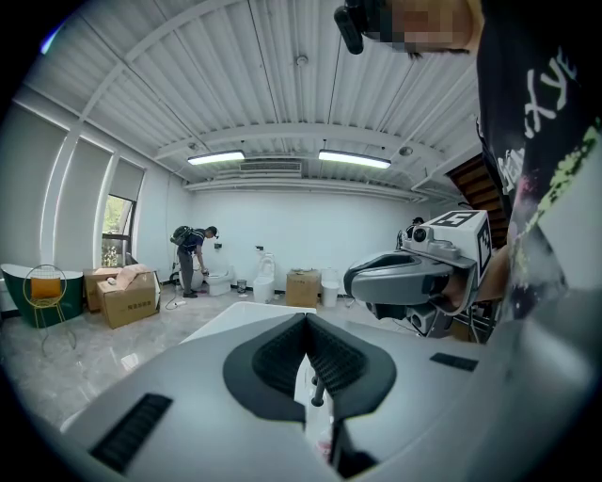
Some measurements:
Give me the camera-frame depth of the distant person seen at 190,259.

around 2.59 meters

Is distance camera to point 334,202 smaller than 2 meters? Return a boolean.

false

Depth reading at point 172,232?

around 3.10 meters

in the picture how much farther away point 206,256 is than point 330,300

around 0.75 meters

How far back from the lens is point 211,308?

around 2.30 meters

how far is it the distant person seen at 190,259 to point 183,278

around 0.46 meters

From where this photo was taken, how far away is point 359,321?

around 2.33 meters

